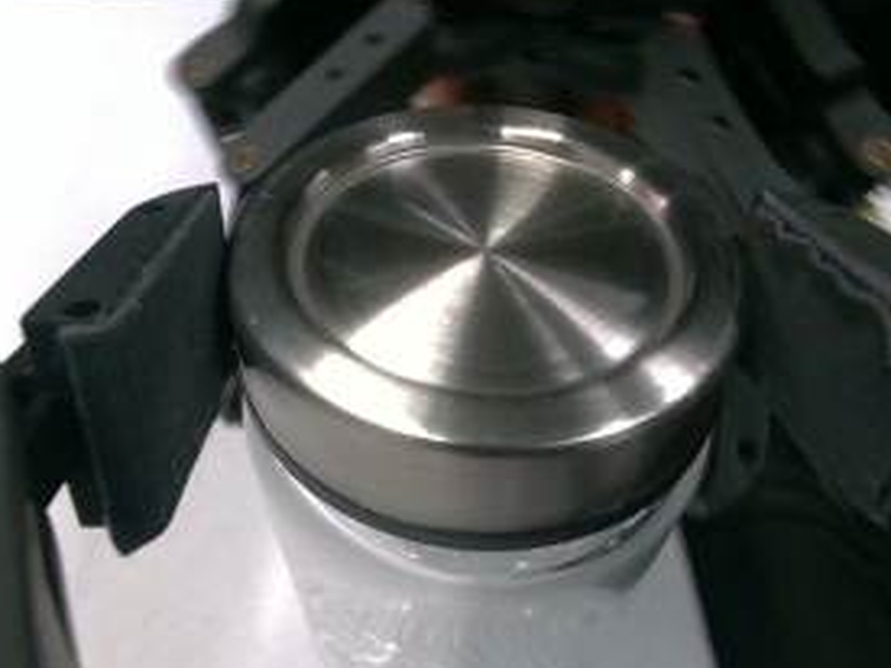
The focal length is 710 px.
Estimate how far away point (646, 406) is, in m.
0.08
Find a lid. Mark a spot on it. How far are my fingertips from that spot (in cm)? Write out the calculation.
Where the fingertips would meet: pixel (472, 268), depth ≈ 10.8 cm
Lid: pixel (484, 290), depth ≈ 9.1 cm
Forward = object depth - fingertip depth = 9.1 - 10.8 = -1.7 cm
Right of the fingertips ≈ 0.1 cm
Down from the fingertips ≈ 0.4 cm
Straight-line distance = √(forward² + right² + down²) = √((-1.7)² + 0.1² + 0.4²) = 1.7 cm
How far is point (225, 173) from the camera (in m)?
0.13
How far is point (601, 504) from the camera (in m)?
0.09
